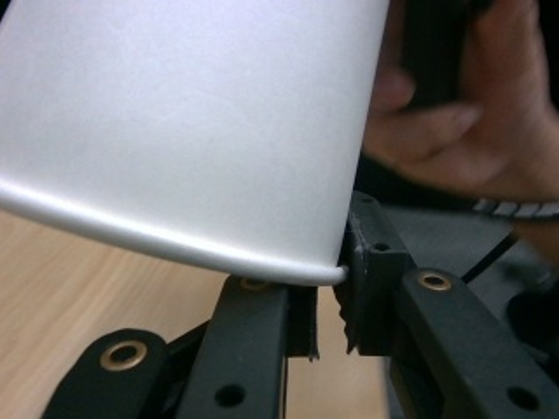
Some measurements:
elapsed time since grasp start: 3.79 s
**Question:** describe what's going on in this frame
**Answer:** A black gripper has its fingertips at the rim of a smooth silver object with a curved edge. There's a light wood-look surface below, and a person's hand is blurred in the background at the upper right.

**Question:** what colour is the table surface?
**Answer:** It's a light wood brown.

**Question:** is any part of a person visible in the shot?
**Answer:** Yes, a hand.

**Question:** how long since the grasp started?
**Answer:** 3.79 s

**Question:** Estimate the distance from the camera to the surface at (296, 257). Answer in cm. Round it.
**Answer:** 7 centimeters

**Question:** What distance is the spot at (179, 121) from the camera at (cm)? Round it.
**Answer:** 6 centimeters

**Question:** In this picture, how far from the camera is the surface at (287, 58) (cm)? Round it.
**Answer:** 7 centimeters

